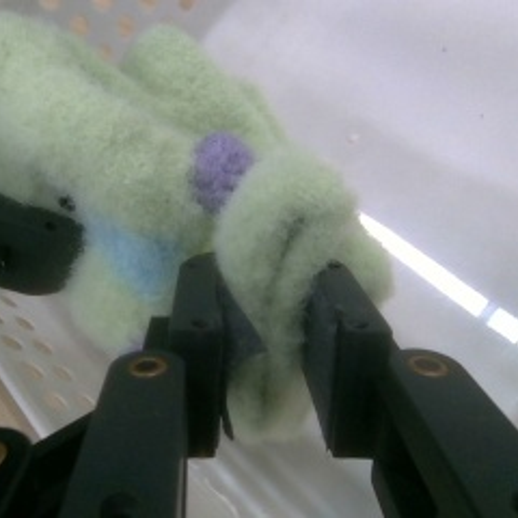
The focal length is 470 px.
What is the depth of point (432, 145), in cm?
17.2
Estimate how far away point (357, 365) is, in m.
0.071
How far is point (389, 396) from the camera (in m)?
0.067
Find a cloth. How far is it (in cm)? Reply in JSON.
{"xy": [137, 171], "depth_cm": 9.7}
